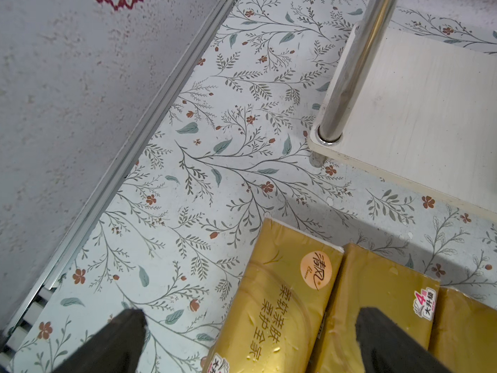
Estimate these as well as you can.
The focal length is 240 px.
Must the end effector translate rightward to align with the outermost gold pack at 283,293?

Yes.

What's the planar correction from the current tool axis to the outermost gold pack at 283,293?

Right by 2.3 cm, then down by 8.5 cm.

